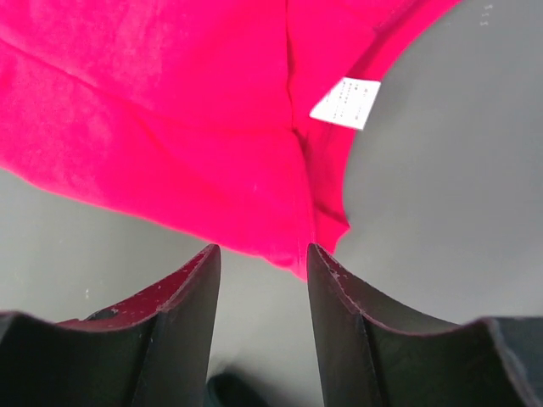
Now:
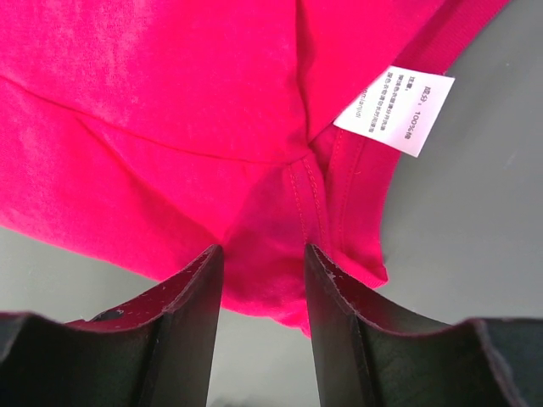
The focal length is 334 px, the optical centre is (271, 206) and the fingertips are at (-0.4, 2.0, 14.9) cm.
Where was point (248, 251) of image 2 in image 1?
[250, 205]
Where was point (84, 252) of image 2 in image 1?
[125, 210]
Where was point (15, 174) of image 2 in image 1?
[80, 149]
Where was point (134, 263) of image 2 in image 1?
[164, 218]
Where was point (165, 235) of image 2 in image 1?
[188, 195]
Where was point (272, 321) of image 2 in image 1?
[267, 262]
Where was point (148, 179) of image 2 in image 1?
[178, 153]
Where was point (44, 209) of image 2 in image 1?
[98, 175]
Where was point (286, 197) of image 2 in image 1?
[278, 166]
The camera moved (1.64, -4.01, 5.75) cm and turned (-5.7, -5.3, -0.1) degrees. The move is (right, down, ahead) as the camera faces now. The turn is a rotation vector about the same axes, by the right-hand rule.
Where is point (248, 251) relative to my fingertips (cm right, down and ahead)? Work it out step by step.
Match in image 1: (250, 205)
Lens distortion: small
Without the rotation = (250, 205) rotated by (5.7, 5.3, 0.1) degrees = (281, 172)
Disparity in y = 172 - 251 = -79 px
Pixels from centre = 172 - 206 = -34 px
Depth = (focal length * move down - pixels from centre * move ahead) / disparity = (334 * (-4.01) - (-34) * 5.75) / (-79) = (-1339.34 - (-195.5)) / (-79) = -1143.84 / (-79) = 14.5 cm
Right of the camera = (x - centre x) * depth / focal length = (248 - 271) * 14.5 / 334 = -1.0 cm
Down from the camera = (y - centre y) * depth / focal length = (251 - 206) * 14.5 / 334 = 2.0 cm
From the fingertips = (right, down, depth) - fingertips = (-1.0, 2.0, 14.5) - (-0.4, 2.0, 14.9) = (-0.6, 0.0, -0.4) cm
Would the fingertips close on that exact spot? yes
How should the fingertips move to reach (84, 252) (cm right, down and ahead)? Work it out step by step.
Match in image 1: (125, 210)
Lens distortion: small
Without the rotation = (125, 210) rotated by (5.7, 5.3, 0.1) degrees = (160, 177)
Disparity in x = 160 - 84 = 76 px
Pixels from centre = 160 - 271 = -111 px
Depth = (focal length * move right - pixels from centre * move ahead) / disparity = (334 * 1.64 - (-111) * 5.75) / 76 = (547.76 - (-638.25)) / 76 = 1186.01 / 76 = 15.6 cm
Right of the camera = (x - centre x) * depth / focal length = (84 - 271) * 15.6 / 334 = -8.7 cm
Down from the camera = (y - centre y) * depth / focal length = (252 - 206) * 15.6 / 334 = 2.1 cm
From the fingertips = (right, down, depth) - fingertips = (-8.7, 2.1, 15.6) - (-0.4, 2.0, 14.9) = (-8.3, 0.1, 0.7) cm
Would the fingertips close on that exact spot? no
